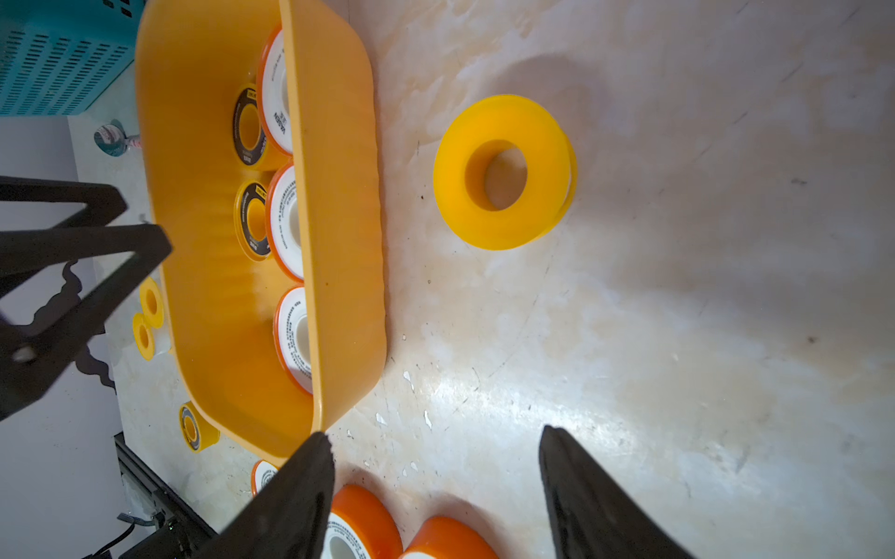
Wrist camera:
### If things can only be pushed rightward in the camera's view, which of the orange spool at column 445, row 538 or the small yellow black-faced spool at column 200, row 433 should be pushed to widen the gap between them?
the orange spool

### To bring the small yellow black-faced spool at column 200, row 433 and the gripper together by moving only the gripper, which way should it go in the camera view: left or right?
left

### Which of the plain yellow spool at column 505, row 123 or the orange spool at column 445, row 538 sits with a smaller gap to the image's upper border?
the plain yellow spool

